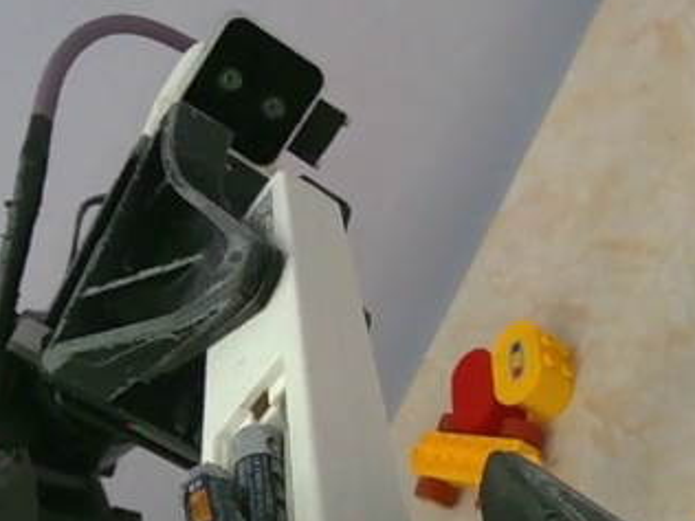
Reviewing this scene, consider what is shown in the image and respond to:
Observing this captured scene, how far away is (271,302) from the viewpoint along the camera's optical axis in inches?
7.82

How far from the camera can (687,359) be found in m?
0.557

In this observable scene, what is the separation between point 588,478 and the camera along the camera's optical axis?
1.862ft

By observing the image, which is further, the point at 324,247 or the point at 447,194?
the point at 447,194

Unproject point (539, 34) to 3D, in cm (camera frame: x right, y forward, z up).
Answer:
(16.7, 86.6, 19.7)

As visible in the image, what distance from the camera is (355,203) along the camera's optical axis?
2.603 feet

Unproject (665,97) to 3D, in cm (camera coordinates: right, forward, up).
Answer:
(22.0, 69.0, 11.2)

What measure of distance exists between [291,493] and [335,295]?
0.204 ft

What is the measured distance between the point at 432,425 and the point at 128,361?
1.639 feet

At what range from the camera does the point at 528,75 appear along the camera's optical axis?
0.863 m

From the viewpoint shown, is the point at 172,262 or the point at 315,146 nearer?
the point at 172,262

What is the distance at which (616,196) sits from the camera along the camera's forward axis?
67.8 centimetres

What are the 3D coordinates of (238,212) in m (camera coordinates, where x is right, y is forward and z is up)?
(-0.035, 0.306, 0.015)

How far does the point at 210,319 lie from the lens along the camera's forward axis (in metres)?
0.209

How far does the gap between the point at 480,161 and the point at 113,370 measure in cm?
64.3

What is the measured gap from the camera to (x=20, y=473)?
0.133 meters

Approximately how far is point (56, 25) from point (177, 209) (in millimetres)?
460

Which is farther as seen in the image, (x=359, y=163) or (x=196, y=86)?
(x=359, y=163)

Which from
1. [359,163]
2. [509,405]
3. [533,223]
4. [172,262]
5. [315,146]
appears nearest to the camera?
[172,262]

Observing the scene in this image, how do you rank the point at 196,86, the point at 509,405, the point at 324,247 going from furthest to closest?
1. the point at 509,405
2. the point at 196,86
3. the point at 324,247

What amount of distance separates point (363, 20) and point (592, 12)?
0.234m

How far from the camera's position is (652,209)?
25.26 inches

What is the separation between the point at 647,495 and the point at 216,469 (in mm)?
420
